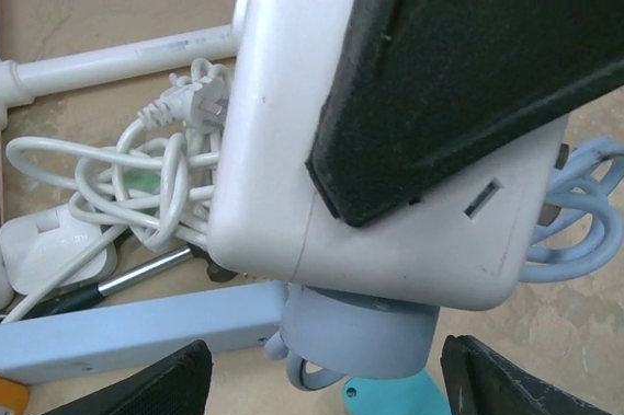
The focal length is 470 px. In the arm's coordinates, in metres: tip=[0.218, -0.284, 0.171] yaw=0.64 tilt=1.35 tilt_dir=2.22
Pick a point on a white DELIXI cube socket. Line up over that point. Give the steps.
White DELIXI cube socket: pixel (439, 254)
Spot straight below the gripper: (335, 344)
Offset right in the image ≈ 0.022 m
Offset up in the image ≈ -0.009 m, ignoring height (the point only appears above the landing spot because of the viewpoint)
Image right, in the arm's axes = (cos(yaw), sin(yaw)) = (cos(0.64), sin(0.64)) = (0.802, 0.597)
Image up, in the arm's axes = (-sin(yaw), cos(yaw)) = (-0.597, 0.802)
Move = offset right × image right + offset up × image up = 0.022 × (0.802, 0.597) + (-0.009) × (-0.597, 0.802) = (0.023, 0.006) m
Target = tip + move = (0.218, -0.284) + (0.023, 0.006) = (0.241, -0.278) m
Distance to move = √(0.023² + 0.006²) = 0.024 m
Already lined up (within 0.02 m)? 0.024 ≥ 0.02, so no
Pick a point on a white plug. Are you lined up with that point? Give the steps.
White plug: pixel (44, 238)
Spot straight below the gripper: (335, 344)
Offset right in the image ≈ -0.203 m
Offset up in the image ≈ 0.116 m
Image right, in the arm's axes = (cos(yaw), sin(yaw)) = (cos(0.64), sin(0.64)) = (0.802, 0.597)
Image up, in the arm's axes = (-sin(yaw), cos(yaw)) = (-0.597, 0.802)
Move = offset right × image right + offset up × image up = -0.203 × (0.802, 0.597) + 0.116 × (-0.597, 0.802) = (-0.232, -0.028) m
Target = tip + move = (0.218, -0.284) + (-0.232, -0.028) = (-0.014, -0.312) m
Distance to move = √((-0.232)² + (-0.028)²) = 0.234 m
Lined up (within 0.02 m)? 0.234 ≥ 0.02, so no
